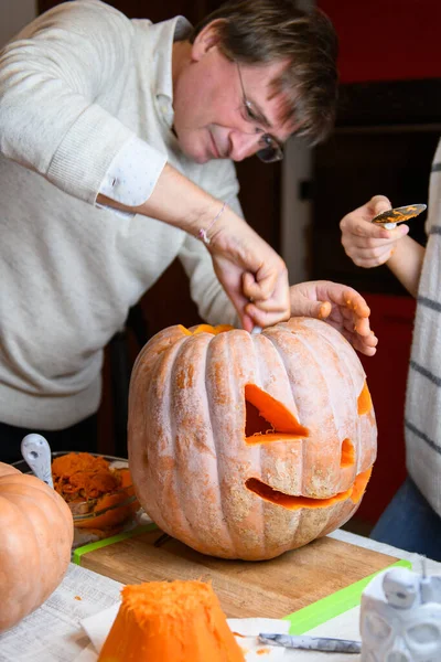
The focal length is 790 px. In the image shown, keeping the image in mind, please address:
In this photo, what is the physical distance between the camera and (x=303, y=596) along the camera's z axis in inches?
37.4

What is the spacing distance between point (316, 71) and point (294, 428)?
0.67 m

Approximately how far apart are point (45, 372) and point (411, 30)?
170 centimetres

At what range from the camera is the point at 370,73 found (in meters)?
2.64

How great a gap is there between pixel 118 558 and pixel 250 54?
2.70 ft

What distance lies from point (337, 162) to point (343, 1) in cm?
53

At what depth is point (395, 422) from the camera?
8.77 ft

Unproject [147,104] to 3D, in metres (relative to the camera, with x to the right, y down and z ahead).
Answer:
(-0.14, -0.42, 1.47)

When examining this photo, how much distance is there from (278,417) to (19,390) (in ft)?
2.47

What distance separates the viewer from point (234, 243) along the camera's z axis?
3.82 feet

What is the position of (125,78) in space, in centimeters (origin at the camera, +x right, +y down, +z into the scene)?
(-17, -46, 146)

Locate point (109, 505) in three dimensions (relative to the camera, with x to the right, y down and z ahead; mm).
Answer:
(-156, 247, 1121)

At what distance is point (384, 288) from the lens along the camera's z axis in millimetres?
2648

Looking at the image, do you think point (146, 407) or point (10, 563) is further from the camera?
point (146, 407)

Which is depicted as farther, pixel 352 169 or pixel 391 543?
pixel 352 169

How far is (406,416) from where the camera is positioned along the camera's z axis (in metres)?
1.29

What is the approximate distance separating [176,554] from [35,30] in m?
0.88

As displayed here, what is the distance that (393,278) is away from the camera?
262 cm

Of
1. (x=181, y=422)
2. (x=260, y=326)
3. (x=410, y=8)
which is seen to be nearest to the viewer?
(x=181, y=422)

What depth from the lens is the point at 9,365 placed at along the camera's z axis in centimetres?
156

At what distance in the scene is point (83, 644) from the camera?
0.84m

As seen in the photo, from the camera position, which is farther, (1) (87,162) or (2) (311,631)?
(1) (87,162)

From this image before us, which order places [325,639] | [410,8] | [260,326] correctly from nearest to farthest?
[325,639], [260,326], [410,8]
